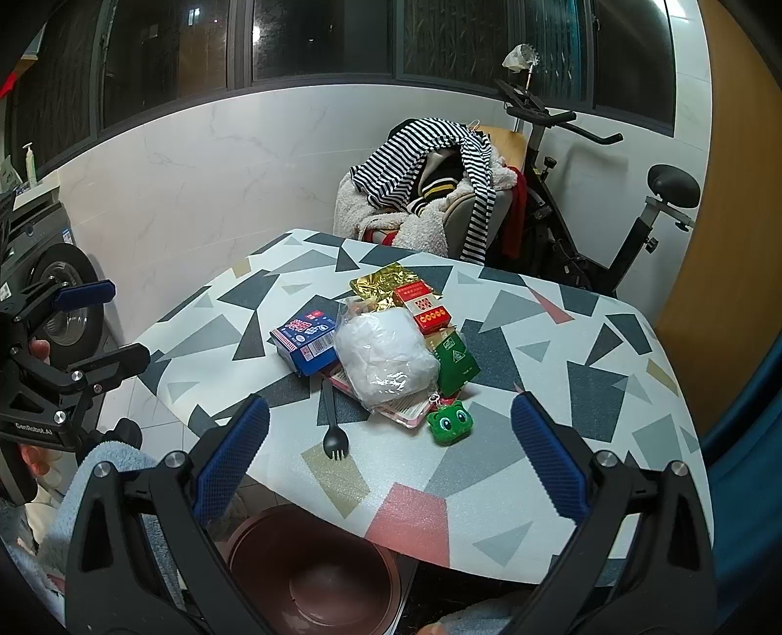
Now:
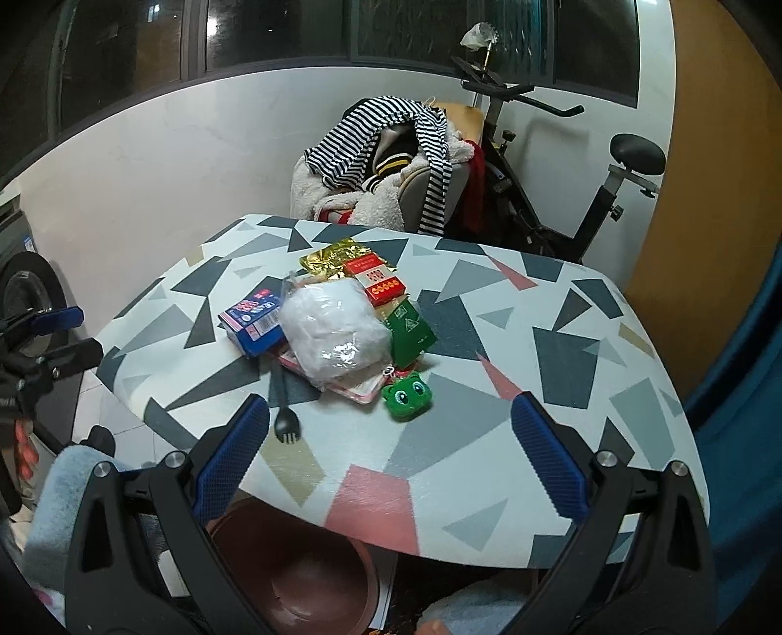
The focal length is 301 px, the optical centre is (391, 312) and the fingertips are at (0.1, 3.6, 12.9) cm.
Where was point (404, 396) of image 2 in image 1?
[448, 423]
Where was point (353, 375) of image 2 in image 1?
[401, 401]
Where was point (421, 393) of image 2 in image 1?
[463, 421]
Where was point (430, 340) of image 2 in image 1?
[474, 371]
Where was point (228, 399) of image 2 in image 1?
[277, 414]
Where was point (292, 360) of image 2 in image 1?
[343, 382]
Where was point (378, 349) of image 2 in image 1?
[427, 378]
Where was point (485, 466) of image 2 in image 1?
[515, 491]
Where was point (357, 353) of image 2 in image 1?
[408, 381]
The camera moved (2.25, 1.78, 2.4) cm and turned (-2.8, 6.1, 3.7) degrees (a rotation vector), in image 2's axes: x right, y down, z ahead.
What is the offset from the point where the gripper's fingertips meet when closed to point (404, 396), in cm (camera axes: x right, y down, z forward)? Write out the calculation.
Match in image 1: (448, 423)
Lens distortion: too large to triangulate
Depth ≈ 29.4 cm
Right of the camera ≈ 1.3 cm
Down from the camera ≈ 8.4 cm
Offset = (right, down, depth) - fingertips = (1.3, 8.4, 29.4) - (0.1, 3.6, 12.9) = (1.2, 4.8, 16.5) cm
Between the fingers? no
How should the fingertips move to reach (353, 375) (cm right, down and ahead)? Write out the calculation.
Match in image 1: (401, 401)
Lens distortion: too large to triangulate
Depth ≈ 32.4 cm
Right of the camera ≈ -4.2 cm
Down from the camera ≈ 6.9 cm
Offset = (right, down, depth) - fingertips = (-4.2, 6.9, 32.4) - (0.1, 3.6, 12.9) = (-4.3, 3.3, 19.5) cm
Between the fingers? no
